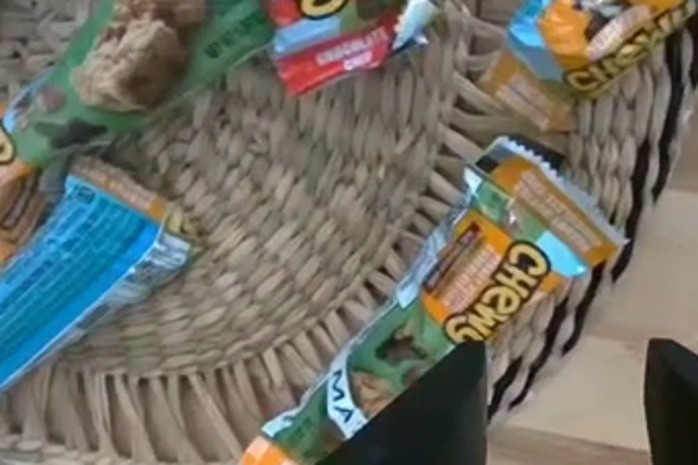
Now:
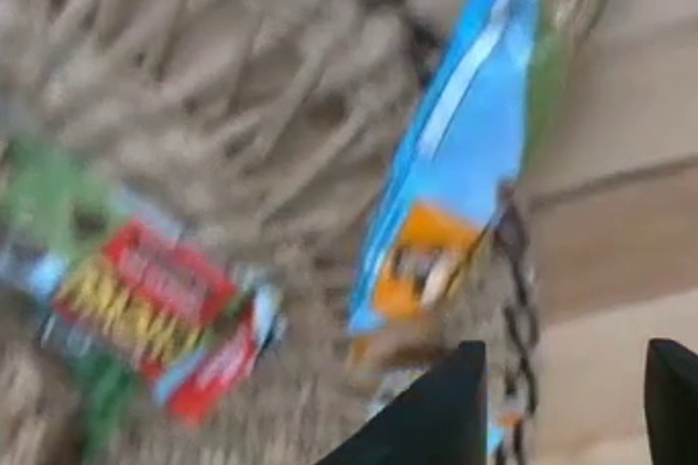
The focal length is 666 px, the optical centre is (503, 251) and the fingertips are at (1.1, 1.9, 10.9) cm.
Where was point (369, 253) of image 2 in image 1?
out of view
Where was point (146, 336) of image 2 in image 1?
out of view
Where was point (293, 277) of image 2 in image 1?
[453, 4]
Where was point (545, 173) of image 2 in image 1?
out of view
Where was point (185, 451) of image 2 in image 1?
[258, 158]
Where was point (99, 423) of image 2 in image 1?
[206, 59]
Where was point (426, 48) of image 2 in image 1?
out of view
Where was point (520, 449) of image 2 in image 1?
[583, 314]
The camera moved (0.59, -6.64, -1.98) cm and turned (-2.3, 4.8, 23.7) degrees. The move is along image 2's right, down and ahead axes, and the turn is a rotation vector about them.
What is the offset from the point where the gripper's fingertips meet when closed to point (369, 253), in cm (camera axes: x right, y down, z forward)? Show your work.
In image 1: out of view, so can't triangulate
Depth by eye ≈ 16.5 cm
Right of the camera = (x - centre x) × depth / focal length = (369 - 503) × 16.5 / 666 = -3.3 cm
Down from the camera = (y - centre y) × depth / focal length = (253 - 251) × 16.5 / 666 = 0.0 cm
From the fingertips = (right, down, depth) - fingertips = (-3.3, 0.0, 16.5) - (1.1, 1.9, 10.9) = (-4.4, -1.9, 5.6) cm
Between the fingers? no
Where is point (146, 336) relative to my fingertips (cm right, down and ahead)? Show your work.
In image 1: out of view, so can't triangulate
Depth by eye ≈ 17.3 cm
Right of the camera = (x - centre x) × depth / focal length = (146 - 503) × 17.3 / 666 = -9.3 cm
Down from the camera = (y - centre y) × depth / focal length = (336 - 251) × 17.3 / 666 = 2.2 cm
From the fingertips = (right, down, depth) - fingertips = (-9.3, 2.2, 17.3) - (1.1, 1.9, 10.9) = (-10.4, 0.3, 6.4) cm
Between the fingers? no
